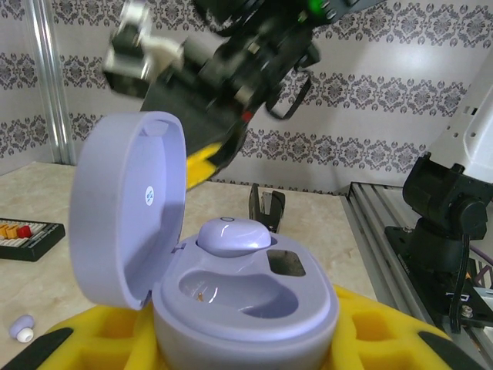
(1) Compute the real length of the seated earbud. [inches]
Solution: My estimate is 0.8 inches.
